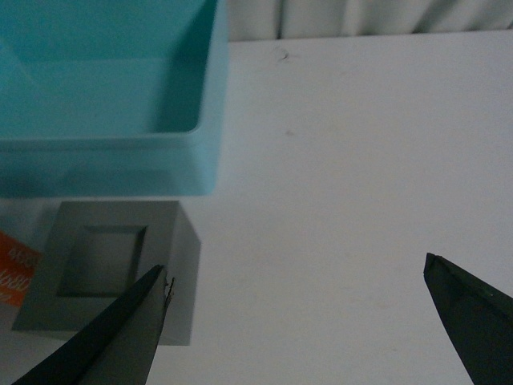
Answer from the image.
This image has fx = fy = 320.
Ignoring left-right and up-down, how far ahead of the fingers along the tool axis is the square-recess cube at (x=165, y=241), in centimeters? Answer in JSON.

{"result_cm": 9.7}

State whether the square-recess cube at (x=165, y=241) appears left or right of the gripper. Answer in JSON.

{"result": "left"}

